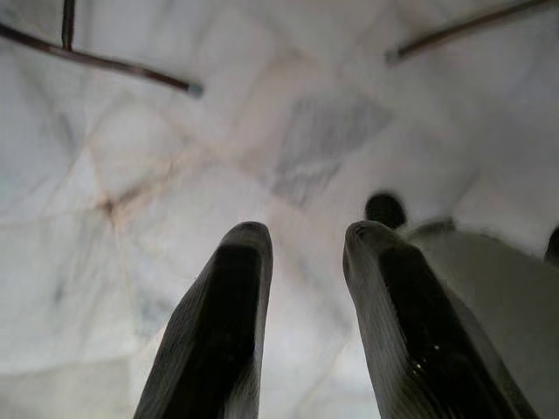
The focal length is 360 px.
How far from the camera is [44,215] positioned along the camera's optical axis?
2.603 feet

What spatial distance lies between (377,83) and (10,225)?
871mm

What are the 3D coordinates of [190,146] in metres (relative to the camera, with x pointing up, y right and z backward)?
(0.129, -0.188, -0.724)

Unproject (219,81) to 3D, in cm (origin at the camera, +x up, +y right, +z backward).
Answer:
(26.2, -12.9, -72.3)

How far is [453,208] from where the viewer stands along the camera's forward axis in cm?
64.5

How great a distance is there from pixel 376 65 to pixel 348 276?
672 millimetres

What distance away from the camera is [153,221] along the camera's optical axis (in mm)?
731

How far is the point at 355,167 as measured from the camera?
0.670 metres

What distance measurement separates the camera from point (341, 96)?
0.682 metres

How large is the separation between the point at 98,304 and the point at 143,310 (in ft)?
0.360

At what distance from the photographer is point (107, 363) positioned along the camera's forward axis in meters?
0.750

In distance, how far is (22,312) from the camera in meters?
0.799

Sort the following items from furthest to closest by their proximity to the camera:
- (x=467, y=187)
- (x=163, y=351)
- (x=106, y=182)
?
1. (x=106, y=182)
2. (x=467, y=187)
3. (x=163, y=351)

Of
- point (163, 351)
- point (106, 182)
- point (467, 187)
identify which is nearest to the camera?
point (163, 351)

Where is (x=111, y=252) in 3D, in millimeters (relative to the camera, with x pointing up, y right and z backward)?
(-94, -365, -748)

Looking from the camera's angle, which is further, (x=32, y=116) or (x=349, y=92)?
(x=32, y=116)

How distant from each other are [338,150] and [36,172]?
2.267 ft

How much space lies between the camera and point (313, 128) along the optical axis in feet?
2.251

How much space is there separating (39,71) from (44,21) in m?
0.122

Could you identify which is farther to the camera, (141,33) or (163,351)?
(141,33)

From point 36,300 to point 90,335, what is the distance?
15.9 cm

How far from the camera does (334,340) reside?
66.2 cm

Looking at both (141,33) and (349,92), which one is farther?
(141,33)
